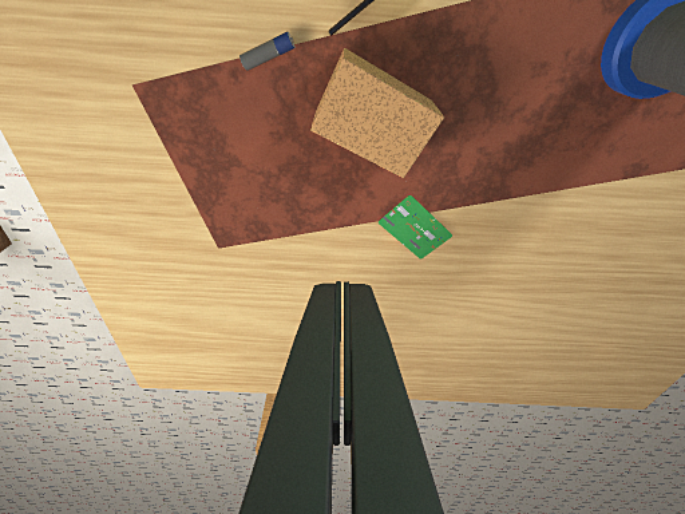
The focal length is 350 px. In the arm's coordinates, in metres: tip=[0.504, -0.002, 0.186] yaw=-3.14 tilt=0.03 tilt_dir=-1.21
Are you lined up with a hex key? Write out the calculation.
Hex key: at (349, 16)
Spot straight below the gripper: (346, 94)
Offset right in the image ≈ 0.002 m
Offset up in the image ≈ 0.050 m
Image right, in the arm's axes = (cos(yaw), sin(yaw)) = (cos(-3.14), sin(-3.14)) = (-1.000, -0.002)
Image up, in the arm's axes = (-sin(yaw), cos(yaw)) = (0.002, -1.000)
Move = offset right × image right + offset up × image up = 0.002 × (-1.000, -0.002) + 0.050 × (0.002, -1.000) = (-0.002, -0.050) m
Target = tip + move = (0.504, -0.002) + (-0.002, -0.050) = (0.502, -0.052) m
Distance to move = √((-0.002)² + (-0.050)²) = 0.050 m
Lined up (within 0.02 m)? 0.050 ≥ 0.02, so no
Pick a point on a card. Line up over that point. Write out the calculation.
Card: at (415, 228)
Spot straight below the gripper: (346, 94)
Offset right in the image ≈ 0.089 m
Offset up in the image ≈ -0.171 m
Image right, in the arm's axes = (cos(yaw), sin(yaw)) = (cos(-3.14), sin(-3.14)) = (-1.000, -0.002)
Image up, in the arm's axes = (-sin(yaw), cos(yaw)) = (0.002, -1.000)
Move = offset right × image right + offset up × image up = 0.089 × (-1.000, -0.002) + (-0.171) × (0.002, -1.000) = (-0.089, 0.171) m
Target = tip + move = (0.504, -0.002) + (-0.089, 0.171) = (0.415, 0.169) m
Distance to move = √((-0.089)² + 0.171²) = 0.193 m
Lined up already (within 0.02 m)? 0.193 ≥ 0.02, so no
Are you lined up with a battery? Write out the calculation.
Battery: at (266, 51)
Spot straight below the gripper: (346, 94)
Offset right in the image ≈ -0.073 m
Offset up in the image ≈ 0.024 m
Image right, in the arm's axes = (cos(yaw), sin(yaw)) = (cos(-3.14), sin(-3.14)) = (-1.000, -0.002)
Image up, in the arm's axes = (-sin(yaw), cos(yaw)) = (0.002, -1.000)
Move = offset right × image right + offset up × image up = -0.073 × (-1.000, -0.002) + 0.024 × (0.002, -1.000) = (0.073, -0.024) m
Target = tip + move = (0.504, -0.002) + (0.073, -0.024) = (0.577, -0.026) m
Distance to move = √(0.073² + (-0.024)²) = 0.077 m
Lined up (within 0.02 m)? 0.077 ≥ 0.02, so no
